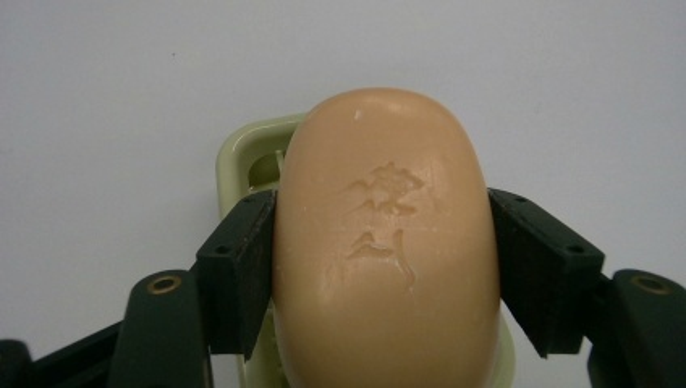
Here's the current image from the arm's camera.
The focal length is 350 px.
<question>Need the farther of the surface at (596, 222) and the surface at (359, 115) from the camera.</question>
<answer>The surface at (596, 222).</answer>
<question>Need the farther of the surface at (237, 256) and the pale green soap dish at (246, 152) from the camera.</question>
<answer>The pale green soap dish at (246, 152).</answer>
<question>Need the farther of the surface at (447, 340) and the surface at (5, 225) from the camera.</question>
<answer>The surface at (5, 225).</answer>
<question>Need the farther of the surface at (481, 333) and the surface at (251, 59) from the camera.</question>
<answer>The surface at (251, 59).</answer>
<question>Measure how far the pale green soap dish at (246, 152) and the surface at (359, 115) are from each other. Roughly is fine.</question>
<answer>Around 7 cm.</answer>
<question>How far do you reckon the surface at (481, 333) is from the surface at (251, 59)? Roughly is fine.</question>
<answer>Around 19 cm.</answer>
